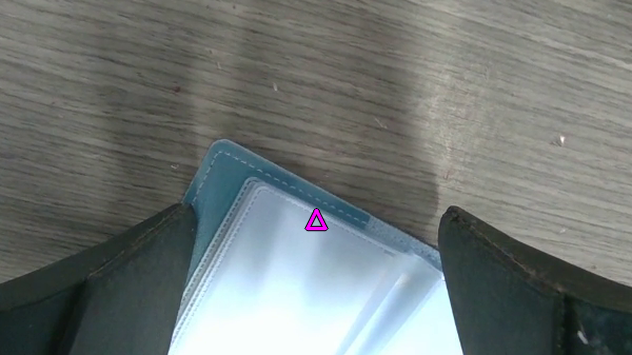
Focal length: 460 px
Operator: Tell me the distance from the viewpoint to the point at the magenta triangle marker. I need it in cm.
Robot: 15.6
